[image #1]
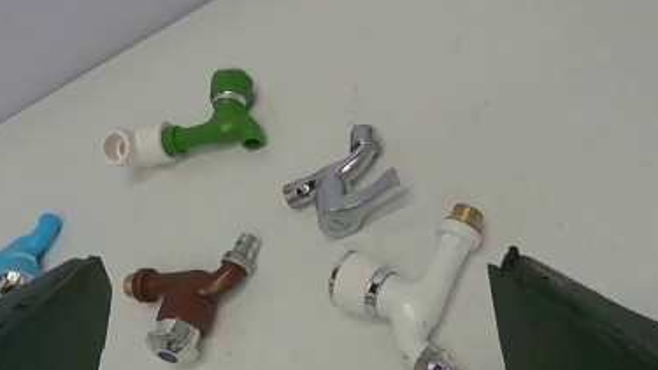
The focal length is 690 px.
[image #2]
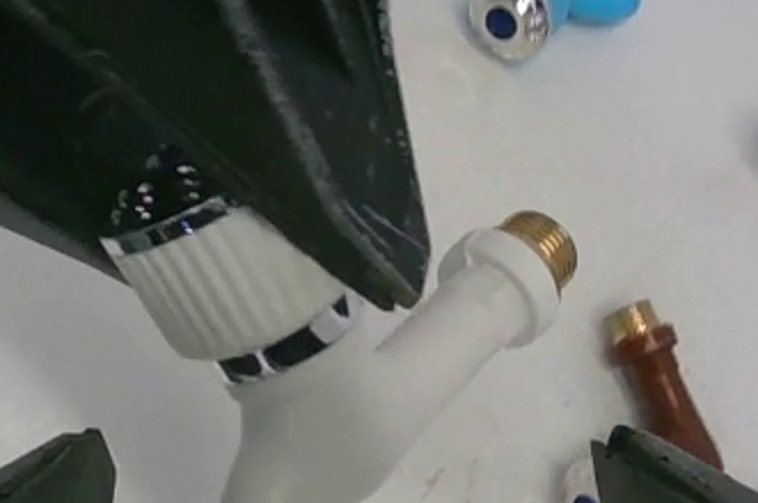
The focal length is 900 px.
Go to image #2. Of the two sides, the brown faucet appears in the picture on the right.
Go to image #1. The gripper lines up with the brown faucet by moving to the left.
